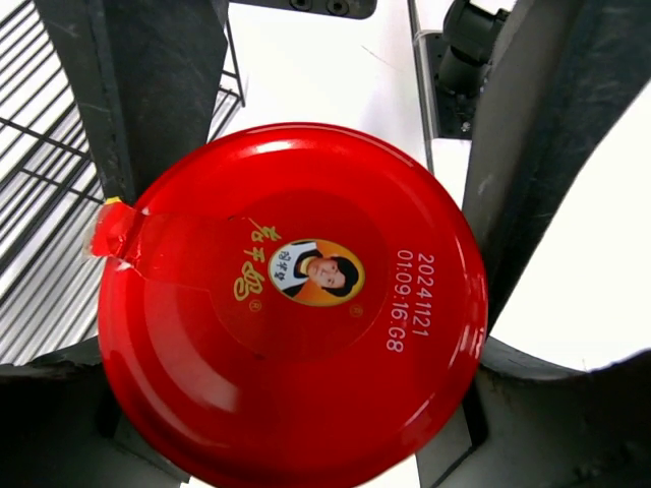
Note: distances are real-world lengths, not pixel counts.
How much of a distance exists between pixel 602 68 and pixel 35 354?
0.506m

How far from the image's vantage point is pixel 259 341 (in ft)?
0.226

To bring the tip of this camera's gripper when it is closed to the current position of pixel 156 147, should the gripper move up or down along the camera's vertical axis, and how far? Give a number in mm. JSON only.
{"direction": "up", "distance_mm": 37}

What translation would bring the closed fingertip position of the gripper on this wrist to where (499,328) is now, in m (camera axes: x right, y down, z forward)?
(0.203, 0.075, 0.298)

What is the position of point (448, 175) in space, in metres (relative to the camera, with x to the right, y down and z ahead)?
(0.160, -0.094, 0.520)

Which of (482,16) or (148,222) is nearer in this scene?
(148,222)

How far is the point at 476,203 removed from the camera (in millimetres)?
86

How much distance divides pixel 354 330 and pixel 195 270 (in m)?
0.030

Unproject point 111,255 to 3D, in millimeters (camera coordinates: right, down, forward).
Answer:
(-37, 1, 68)

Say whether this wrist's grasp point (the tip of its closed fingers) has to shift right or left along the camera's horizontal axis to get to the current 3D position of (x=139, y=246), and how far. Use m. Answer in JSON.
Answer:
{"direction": "left", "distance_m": 0.026}

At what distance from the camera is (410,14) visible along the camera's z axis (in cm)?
64.6

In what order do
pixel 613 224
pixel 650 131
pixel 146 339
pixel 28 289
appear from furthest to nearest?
pixel 650 131
pixel 613 224
pixel 28 289
pixel 146 339

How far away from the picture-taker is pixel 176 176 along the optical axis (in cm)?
7.1

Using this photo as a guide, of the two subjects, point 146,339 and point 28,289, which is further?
point 28,289

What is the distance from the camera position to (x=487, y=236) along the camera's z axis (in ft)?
0.251

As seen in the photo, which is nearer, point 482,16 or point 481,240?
point 481,240

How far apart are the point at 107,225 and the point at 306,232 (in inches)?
1.36

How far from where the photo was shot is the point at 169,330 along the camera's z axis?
0.068m

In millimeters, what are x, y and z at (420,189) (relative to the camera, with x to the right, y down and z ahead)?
(17, -10, 72)

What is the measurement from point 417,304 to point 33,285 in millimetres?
498

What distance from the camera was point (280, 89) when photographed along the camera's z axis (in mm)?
564

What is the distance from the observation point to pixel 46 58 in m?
0.556

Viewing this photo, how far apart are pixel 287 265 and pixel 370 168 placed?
0.023 metres

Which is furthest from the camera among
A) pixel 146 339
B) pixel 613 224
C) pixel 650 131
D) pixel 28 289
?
pixel 650 131

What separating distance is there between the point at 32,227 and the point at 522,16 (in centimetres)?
53.9

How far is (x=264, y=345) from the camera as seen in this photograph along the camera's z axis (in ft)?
0.225

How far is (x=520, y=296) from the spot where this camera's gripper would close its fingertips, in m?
0.396
